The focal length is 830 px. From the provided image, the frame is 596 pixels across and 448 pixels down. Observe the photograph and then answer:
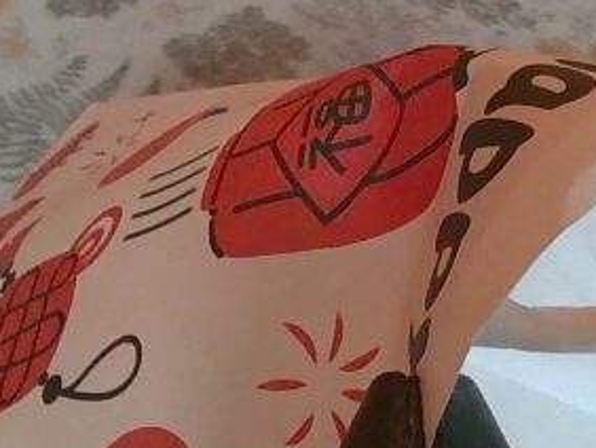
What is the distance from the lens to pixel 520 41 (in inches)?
18.16

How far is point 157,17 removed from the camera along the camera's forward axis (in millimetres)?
439

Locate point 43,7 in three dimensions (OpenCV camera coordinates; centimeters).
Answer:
(-13.0, -11.2, 43.3)

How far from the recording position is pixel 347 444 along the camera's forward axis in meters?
0.078

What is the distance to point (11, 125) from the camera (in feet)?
1.334

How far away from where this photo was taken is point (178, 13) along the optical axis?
0.442 m

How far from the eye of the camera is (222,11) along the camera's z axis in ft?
1.460

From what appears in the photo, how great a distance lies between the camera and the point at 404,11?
45.9 centimetres

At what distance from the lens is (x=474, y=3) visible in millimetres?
469

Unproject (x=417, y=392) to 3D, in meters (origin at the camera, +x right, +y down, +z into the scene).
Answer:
(0.012, 0.017, 0.087)

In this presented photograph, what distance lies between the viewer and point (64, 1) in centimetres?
43.7
